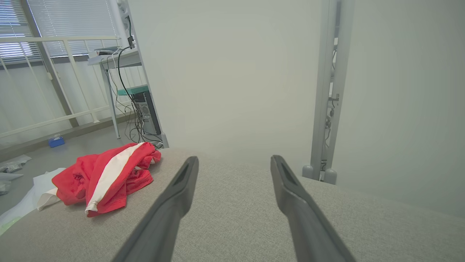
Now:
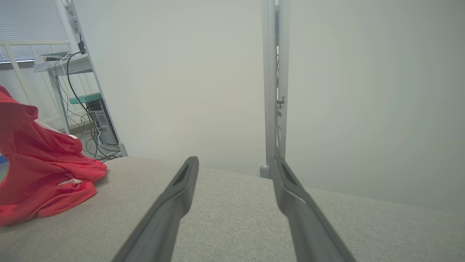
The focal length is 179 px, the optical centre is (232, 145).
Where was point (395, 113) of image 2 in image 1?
out of view
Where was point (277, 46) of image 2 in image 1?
[335, 38]
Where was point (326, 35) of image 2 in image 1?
[396, 27]
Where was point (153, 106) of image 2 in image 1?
[196, 100]
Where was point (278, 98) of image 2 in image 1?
[331, 95]
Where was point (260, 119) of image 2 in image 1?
[308, 117]
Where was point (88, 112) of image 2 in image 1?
[133, 104]
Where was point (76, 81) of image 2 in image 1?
[125, 74]
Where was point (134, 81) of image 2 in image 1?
[180, 75]
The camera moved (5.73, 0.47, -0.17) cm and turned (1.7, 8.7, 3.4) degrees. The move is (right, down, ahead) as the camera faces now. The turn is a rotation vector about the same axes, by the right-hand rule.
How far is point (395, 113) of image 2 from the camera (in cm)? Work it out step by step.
In image 1: out of view, so can't triangulate
Depth by eye ≈ 45.4 cm
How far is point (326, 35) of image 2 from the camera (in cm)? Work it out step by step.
In image 1: (396, 27)
Lens distortion: too large to triangulate
Depth by eye ≈ 45.9 cm
